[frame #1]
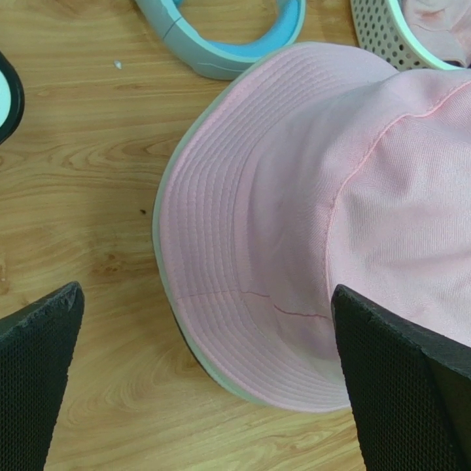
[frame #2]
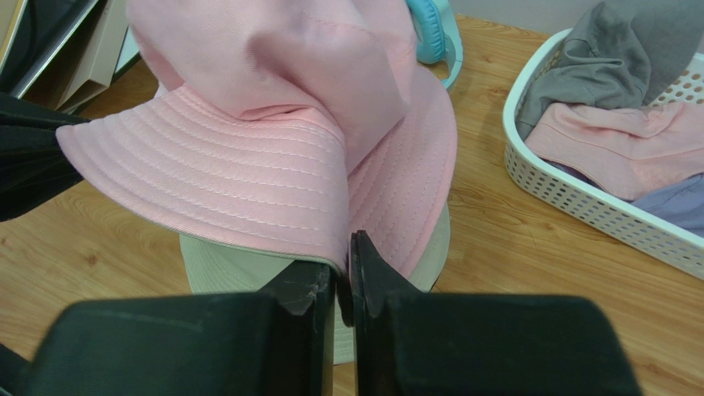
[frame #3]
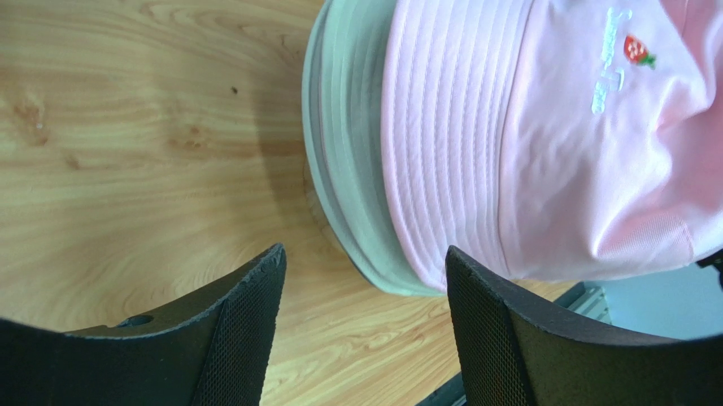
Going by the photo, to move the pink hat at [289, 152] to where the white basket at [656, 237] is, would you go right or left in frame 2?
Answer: Right.
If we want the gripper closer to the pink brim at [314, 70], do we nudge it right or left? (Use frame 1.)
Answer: Right.
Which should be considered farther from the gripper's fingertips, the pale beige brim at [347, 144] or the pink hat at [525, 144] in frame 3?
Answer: The pink hat.
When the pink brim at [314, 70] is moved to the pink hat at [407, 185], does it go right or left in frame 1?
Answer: Right.
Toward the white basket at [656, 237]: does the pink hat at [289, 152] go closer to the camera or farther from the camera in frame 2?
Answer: Farther.
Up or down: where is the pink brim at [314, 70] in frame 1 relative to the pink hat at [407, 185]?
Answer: Up.
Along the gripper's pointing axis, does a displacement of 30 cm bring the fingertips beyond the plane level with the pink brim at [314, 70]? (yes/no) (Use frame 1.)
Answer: Yes.
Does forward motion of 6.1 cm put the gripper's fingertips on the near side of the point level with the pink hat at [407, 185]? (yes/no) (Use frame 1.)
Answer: No.
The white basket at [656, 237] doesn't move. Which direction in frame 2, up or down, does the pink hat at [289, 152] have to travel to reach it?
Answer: Down.
